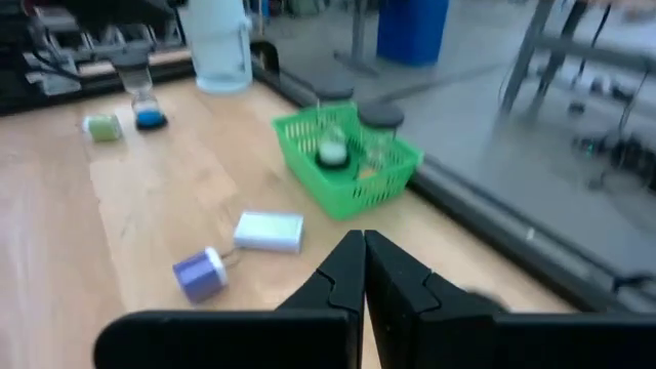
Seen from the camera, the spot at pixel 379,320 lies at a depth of 0.082 meters.
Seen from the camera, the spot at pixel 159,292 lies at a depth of 0.280 meters.
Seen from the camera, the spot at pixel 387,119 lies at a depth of 0.316 meters.
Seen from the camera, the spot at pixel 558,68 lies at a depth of 2.334 meters.
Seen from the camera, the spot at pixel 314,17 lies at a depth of 4.069 meters.
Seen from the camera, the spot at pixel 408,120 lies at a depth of 2.186 meters.
